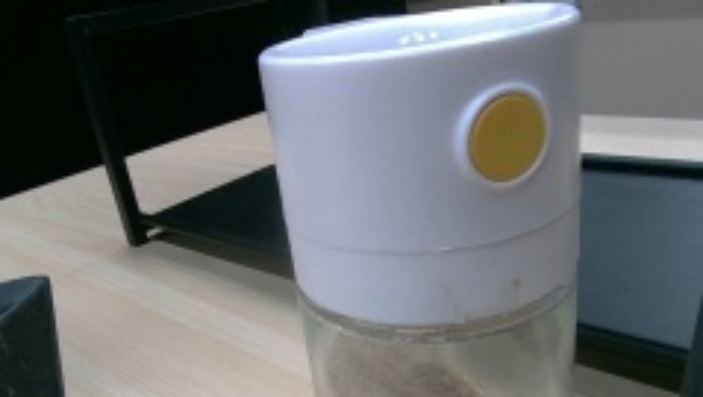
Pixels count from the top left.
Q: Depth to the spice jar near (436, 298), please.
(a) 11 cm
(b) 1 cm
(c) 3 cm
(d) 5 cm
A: a
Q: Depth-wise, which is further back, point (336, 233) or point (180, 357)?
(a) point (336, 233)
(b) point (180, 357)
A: b
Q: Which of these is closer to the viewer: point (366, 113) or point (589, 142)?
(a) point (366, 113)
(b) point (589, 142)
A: a
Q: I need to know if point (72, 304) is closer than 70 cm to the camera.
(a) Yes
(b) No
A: a
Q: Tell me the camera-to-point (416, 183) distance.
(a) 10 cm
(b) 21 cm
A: a
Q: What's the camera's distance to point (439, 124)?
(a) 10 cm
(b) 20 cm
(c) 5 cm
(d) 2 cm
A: a
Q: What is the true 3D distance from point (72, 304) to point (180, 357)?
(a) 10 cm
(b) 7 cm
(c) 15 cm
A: a
